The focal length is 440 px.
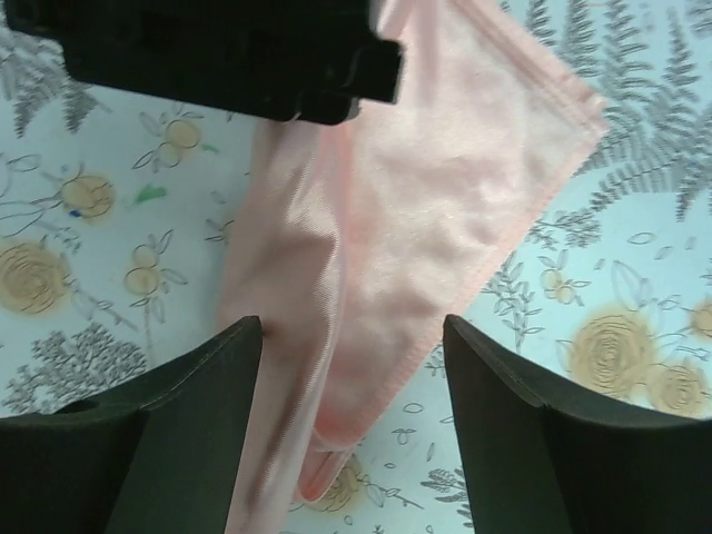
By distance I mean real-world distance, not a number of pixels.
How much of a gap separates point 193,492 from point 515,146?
17.8cm

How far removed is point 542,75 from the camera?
0.19 metres

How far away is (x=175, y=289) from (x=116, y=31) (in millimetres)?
113

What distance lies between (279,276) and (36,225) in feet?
0.33

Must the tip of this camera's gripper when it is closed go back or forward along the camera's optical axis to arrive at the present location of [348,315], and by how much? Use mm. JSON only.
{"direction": "forward", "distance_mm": 37}

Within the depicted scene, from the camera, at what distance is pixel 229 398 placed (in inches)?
4.44

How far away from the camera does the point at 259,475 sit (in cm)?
15.4

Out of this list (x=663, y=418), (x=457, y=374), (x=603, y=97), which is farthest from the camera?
(x=603, y=97)

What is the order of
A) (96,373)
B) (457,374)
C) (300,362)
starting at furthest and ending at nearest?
(96,373), (300,362), (457,374)

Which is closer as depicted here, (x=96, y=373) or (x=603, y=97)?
(x=96, y=373)

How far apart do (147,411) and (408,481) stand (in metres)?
0.15

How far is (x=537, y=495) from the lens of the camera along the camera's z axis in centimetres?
7.3

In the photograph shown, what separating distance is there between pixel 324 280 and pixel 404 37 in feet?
0.37

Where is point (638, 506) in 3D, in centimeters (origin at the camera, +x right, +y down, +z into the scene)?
(3.4, 2.9, 5.3)

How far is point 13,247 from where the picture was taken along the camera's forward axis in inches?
6.60

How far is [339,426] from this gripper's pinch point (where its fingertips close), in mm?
59

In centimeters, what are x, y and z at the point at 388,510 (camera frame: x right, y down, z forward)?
(1.4, 10.5, 19.2)

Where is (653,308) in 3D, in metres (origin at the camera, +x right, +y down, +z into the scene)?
(0.141, 0.017, 0.205)

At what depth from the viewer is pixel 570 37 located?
0.635 feet

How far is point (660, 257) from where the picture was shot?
20.4 cm

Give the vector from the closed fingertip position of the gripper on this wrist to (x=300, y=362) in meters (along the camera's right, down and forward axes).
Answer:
(-0.018, 0.012, 0.004)

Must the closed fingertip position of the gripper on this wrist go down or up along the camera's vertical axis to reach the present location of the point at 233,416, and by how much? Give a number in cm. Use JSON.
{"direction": "down", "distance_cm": 1.9}

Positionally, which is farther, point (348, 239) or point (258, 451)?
point (348, 239)

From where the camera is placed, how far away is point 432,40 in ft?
0.61

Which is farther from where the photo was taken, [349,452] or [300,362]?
[349,452]

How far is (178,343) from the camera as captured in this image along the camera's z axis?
0.18 m

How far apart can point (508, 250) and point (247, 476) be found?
141mm
